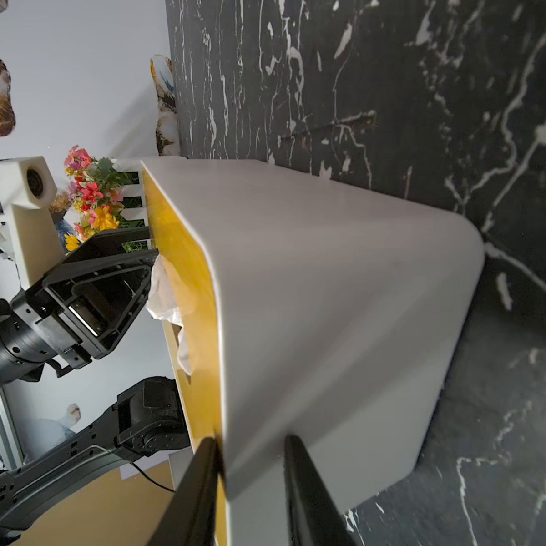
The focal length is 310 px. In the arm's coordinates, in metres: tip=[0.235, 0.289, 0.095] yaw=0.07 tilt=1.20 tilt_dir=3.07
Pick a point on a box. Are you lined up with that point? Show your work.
Box: at (325, 307)
Going straight down, the gripper lands at: (342, 421)
Error right in the image ≈ 0.006 m, after correcting for the viewing angle (in raw pixels, the point is left of the landing spot)
Error up in the image ≈ 0.046 m
Image right, in the arm's axes = (cos(yaw), sin(yaw)) = (cos(0.07), sin(0.07)) = (0.998, 0.070)
Image up, in the arm's axes = (-sin(yaw), cos(yaw)) = (-0.070, 0.998)
Move = error right * image right + error up * image up = 0.006 * (0.998, 0.070) + 0.046 * (-0.070, 0.998) = (0.003, 0.046) m
Target = tip + move = (0.235, 0.289) + (0.003, 0.046) = (0.238, 0.335) m
Length of the move = sqrt(0.003^2 + 0.046^2) = 0.046 m
Lined up (within 0.02 m)? 0.046 >= 0.02, so no
